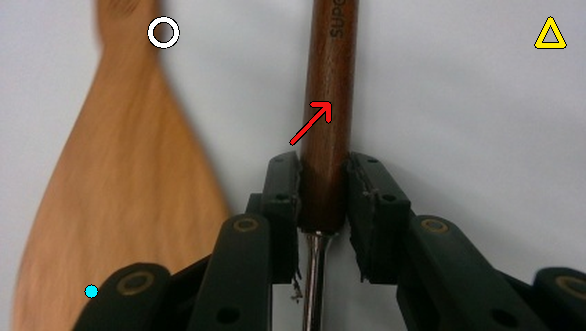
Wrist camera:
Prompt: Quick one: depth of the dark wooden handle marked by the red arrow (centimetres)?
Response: 9.5cm

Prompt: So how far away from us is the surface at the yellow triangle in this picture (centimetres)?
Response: 12.5cm

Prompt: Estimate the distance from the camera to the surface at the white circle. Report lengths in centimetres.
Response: 12.1cm

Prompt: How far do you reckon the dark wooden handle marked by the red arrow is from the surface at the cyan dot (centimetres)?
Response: 10.3cm

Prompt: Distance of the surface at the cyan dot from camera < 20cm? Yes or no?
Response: yes

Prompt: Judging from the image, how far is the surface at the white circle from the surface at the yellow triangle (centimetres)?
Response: 16.1cm

